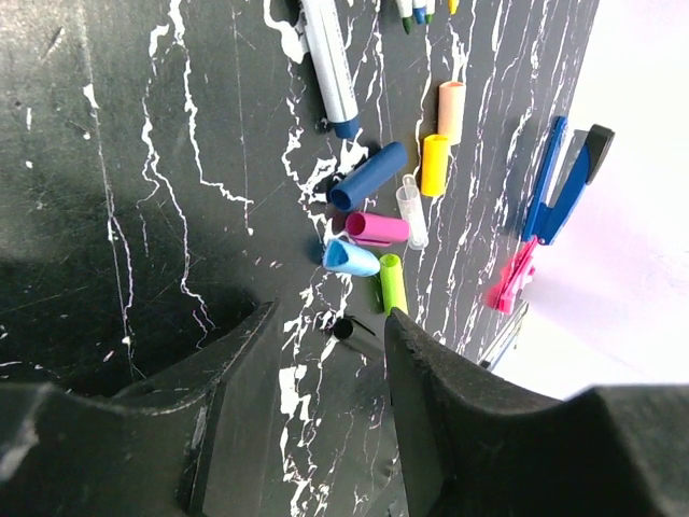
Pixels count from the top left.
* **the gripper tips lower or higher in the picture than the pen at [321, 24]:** lower
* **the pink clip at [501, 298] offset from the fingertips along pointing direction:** 0.213 meters
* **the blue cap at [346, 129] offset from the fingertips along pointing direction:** 0.048 meters
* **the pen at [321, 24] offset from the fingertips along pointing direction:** 0.052 meters
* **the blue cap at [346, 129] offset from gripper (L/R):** 0.005 meters right
